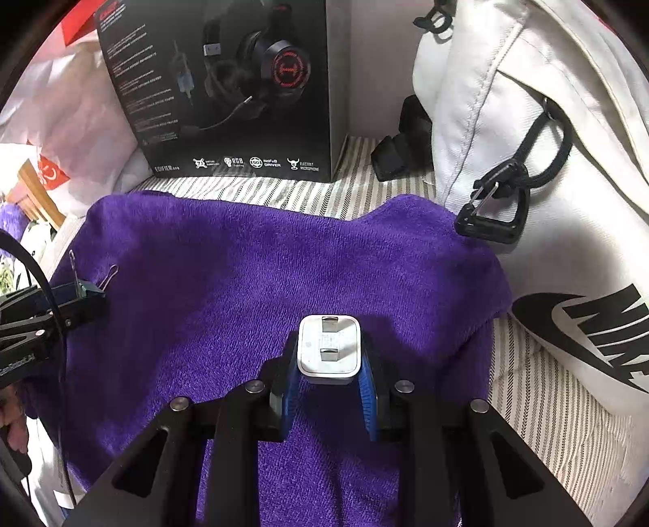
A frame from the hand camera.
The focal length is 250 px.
- Given a 1.2 centimetres finger opening, is the white plug adapter at pixel (329,339) narrow enough? (yes/no)
- No.
- Which way along the image's horizontal axis does the purple towel at pixel (210,290) need to go to meet the white plug adapter at pixel (329,339)? Reply with left or right.
- Right.
